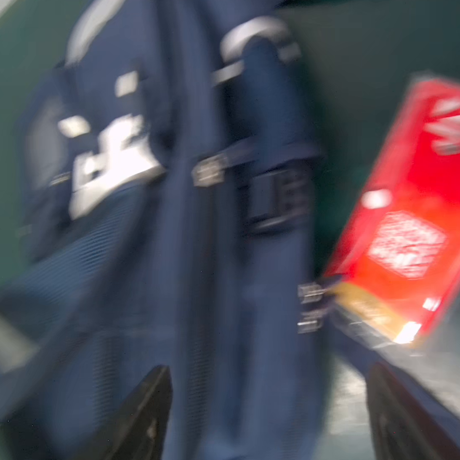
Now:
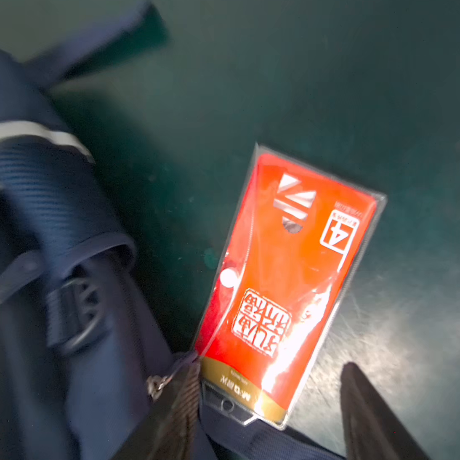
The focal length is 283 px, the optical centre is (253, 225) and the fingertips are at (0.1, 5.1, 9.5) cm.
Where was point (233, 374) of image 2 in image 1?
[366, 297]
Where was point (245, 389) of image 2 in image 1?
[378, 312]
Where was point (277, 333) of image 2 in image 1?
[420, 254]
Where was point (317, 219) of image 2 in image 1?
out of view
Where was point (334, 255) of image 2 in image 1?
out of view
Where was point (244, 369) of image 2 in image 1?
[379, 292]
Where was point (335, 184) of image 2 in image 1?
out of view
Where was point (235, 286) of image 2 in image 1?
[379, 209]
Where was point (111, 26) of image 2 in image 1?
out of view
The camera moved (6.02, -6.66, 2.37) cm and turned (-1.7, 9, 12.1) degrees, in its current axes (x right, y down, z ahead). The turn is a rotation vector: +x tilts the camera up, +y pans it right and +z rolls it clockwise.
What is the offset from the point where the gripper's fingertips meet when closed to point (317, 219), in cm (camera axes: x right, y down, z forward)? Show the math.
Same point in image 1: out of view, so can't triangulate
Depth by eye ≈ 17.2 cm
Right of the camera = (x − centre x) × depth / focal length = (317 − 253) × 17.2 / 283 = 3.9 cm
Down from the camera = (y − centre y) × depth / focal length = (219 − 225) × 17.2 / 283 = -0.4 cm
Offset = (right, down, depth) − fingertips = (3.9, -0.4, 17.2) − (0.1, 5.1, 9.5) = (3.8, -5.5, 7.7) cm
Between the fingers? no
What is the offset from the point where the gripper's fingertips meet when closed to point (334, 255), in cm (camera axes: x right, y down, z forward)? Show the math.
Same point in image 1: out of view, so can't triangulate
Depth by eye ≈ 17.1 cm
Right of the camera = (x − centre x) × depth / focal length = (334 − 253) × 17.1 / 283 = 4.9 cm
Down from the camera = (y − centre y) × depth / focal length = (255 − 225) × 17.1 / 283 = 1.8 cm
Offset = (right, down, depth) − fingertips = (4.9, 1.8, 17.1) − (0.1, 5.1, 9.5) = (4.8, -3.3, 7.6) cm
Between the fingers? no
